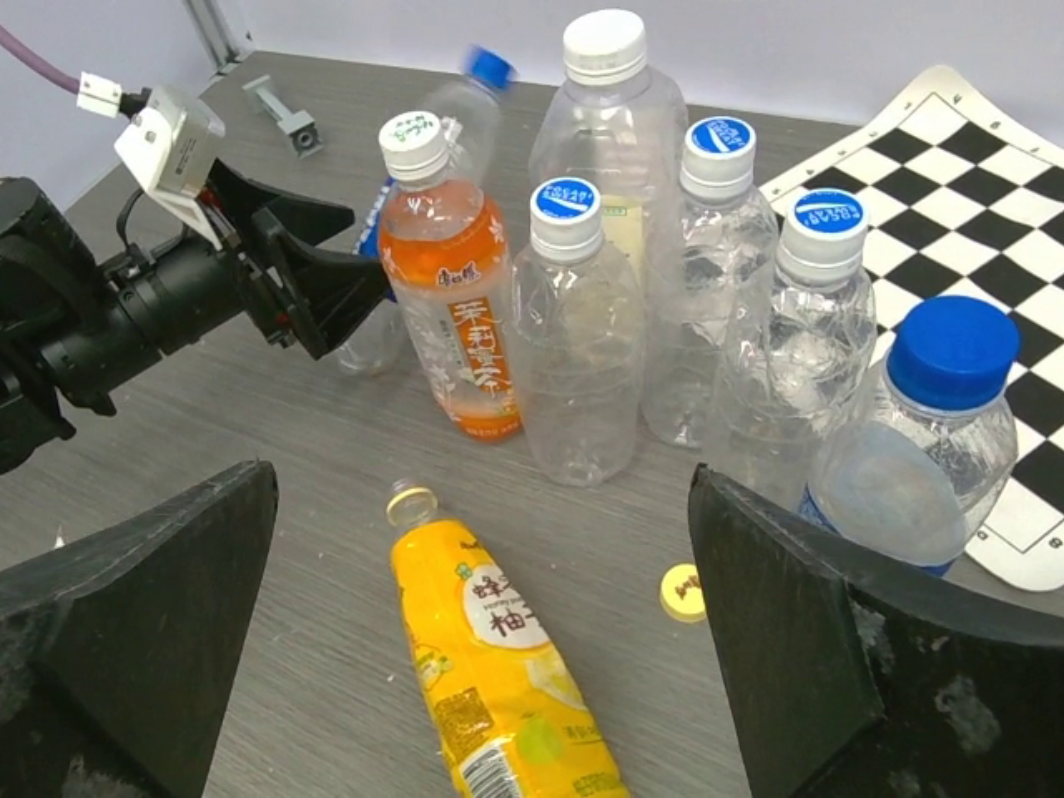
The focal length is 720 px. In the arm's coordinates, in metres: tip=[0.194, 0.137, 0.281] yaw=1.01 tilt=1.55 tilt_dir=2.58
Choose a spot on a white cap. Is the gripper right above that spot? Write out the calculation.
White cap: at (607, 50)
Spot straight below the gripper: (574, 736)
Error right in the picture ~ 0.050 m
Error up in the picture ~ 0.257 m
Picture right, in the arm's axes = (cos(yaw), sin(yaw)) = (cos(1.01), sin(1.01)) = (0.532, 0.847)
Picture up, in the arm's axes = (-sin(yaw), cos(yaw)) = (-0.847, 0.532)
Move = error right * picture right + error up * picture up = 0.050 * (0.532, 0.847) + 0.257 * (-0.847, 0.532) = (-0.191, 0.179) m
Target = tip + move = (0.194, 0.137) + (-0.191, 0.179) = (0.003, 0.316) m
Distance to move = sqrt((-0.191)**2 + 0.179**2) = 0.262 m
Lined up (within 0.02 m)? 0.262 >= 0.02, so no
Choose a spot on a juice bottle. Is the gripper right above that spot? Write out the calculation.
Juice bottle: at (444, 250)
Spot straight below the gripper: (574, 736)
Error right in the picture ~ -0.039 m
Error up in the picture ~ 0.195 m
Picture right, in the arm's axes = (cos(yaw), sin(yaw)) = (cos(1.01), sin(1.01)) = (0.532, 0.847)
Picture up, in the arm's axes = (-sin(yaw), cos(yaw)) = (-0.847, 0.532)
Move = error right * picture right + error up * picture up = -0.039 * (0.532, 0.847) + 0.195 * (-0.847, 0.532) = (-0.186, 0.071) m
Target = tip + move = (0.194, 0.137) + (-0.186, 0.071) = (0.008, 0.208) m
Distance to move = sqrt((-0.186)**2 + 0.071**2) = 0.199 m
Lined up (within 0.02 m)? 0.199 >= 0.02, so no
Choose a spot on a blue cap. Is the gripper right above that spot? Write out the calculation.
Blue cap: at (955, 349)
Spot straight below the gripper: (574, 736)
Error right in the picture ~ 0.126 m
Error up in the picture ~ 0.055 m
Picture right, in the arm's axes = (cos(yaw), sin(yaw)) = (cos(1.01), sin(1.01)) = (0.532, 0.847)
Picture up, in the arm's axes = (-sin(yaw), cos(yaw)) = (-0.847, 0.532)
Move = error right * picture right + error up * picture up = 0.126 * (0.532, 0.847) + 0.055 * (-0.847, 0.532) = (0.020, 0.136) m
Target = tip + move = (0.194, 0.137) + (0.020, 0.136) = (0.214, 0.273) m
Distance to move = sqrt(0.020**2 + 0.136**2) = 0.137 m
Lined up (within 0.02 m)? 0.137 >= 0.02, so no
